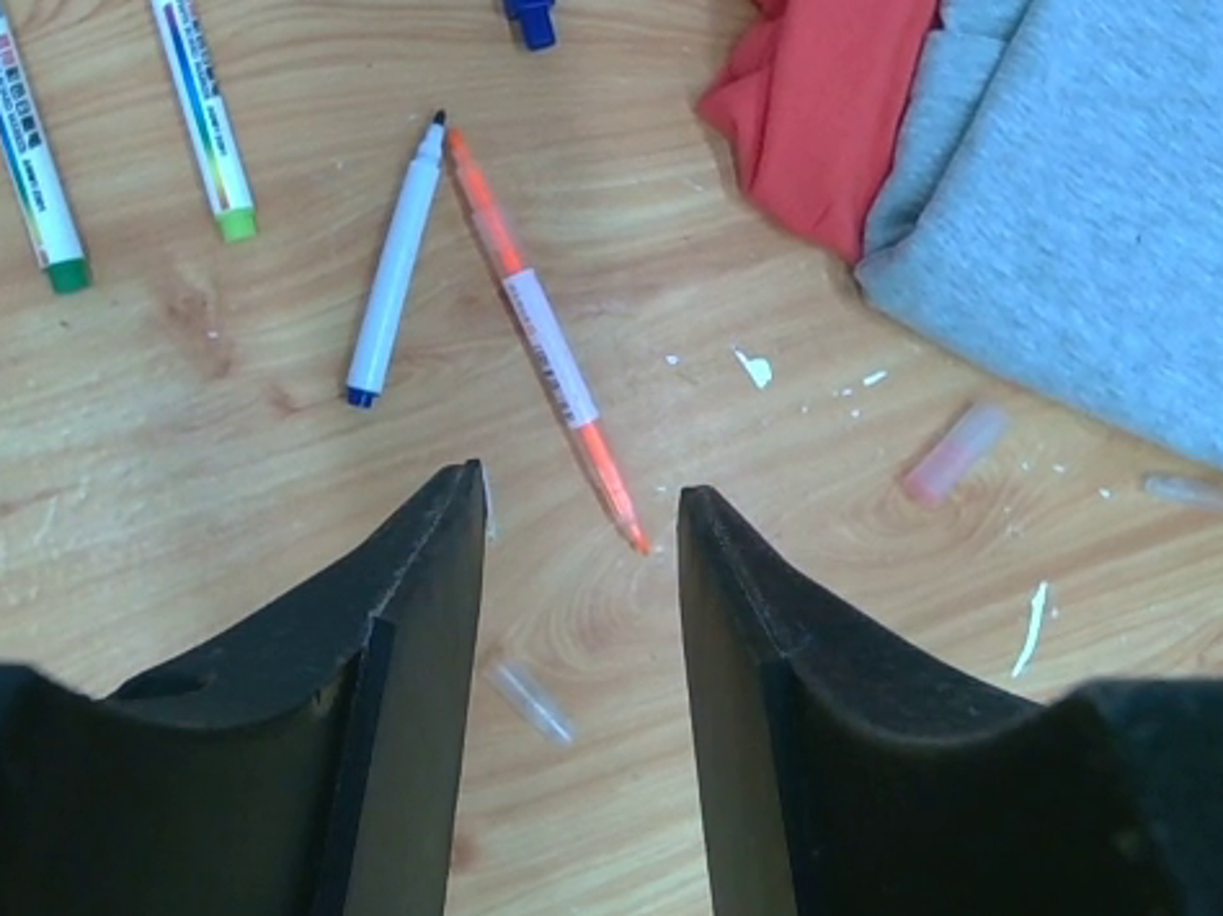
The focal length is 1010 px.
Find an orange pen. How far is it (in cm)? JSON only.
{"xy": [545, 341], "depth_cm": 29.4}
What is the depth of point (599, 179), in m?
0.307
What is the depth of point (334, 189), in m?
0.287
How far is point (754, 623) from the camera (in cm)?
9.0
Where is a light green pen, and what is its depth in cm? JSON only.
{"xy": [171, 19], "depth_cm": 26.7}
